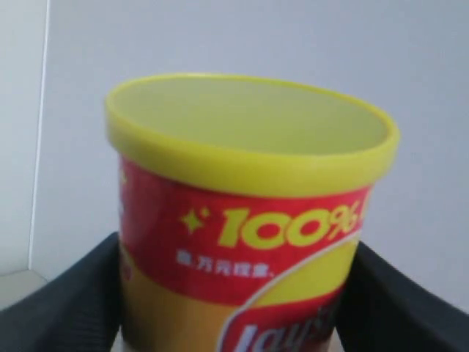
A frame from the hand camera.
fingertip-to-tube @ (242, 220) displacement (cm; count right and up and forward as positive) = [+0.2, +3.6, -4.0]
